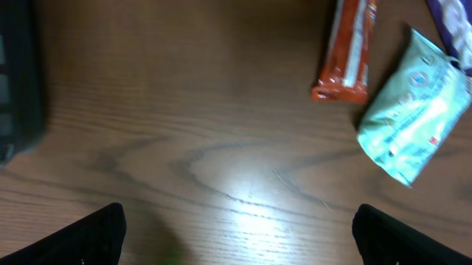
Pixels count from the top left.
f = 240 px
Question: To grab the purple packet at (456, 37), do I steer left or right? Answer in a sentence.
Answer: Measured against the claw, the purple packet at (456, 37) lies right.

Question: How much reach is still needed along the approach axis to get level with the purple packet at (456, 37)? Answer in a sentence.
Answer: The purple packet at (456, 37) lies ahead of the gripper tips, along the gripper axis, by 154 millimeters.

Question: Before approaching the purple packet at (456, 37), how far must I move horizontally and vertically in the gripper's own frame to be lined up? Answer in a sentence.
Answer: Aligning the claw with the purple packet at (456, 37) in the gripper's frame takes 192 millimeters to the right and 56 millimeters up.

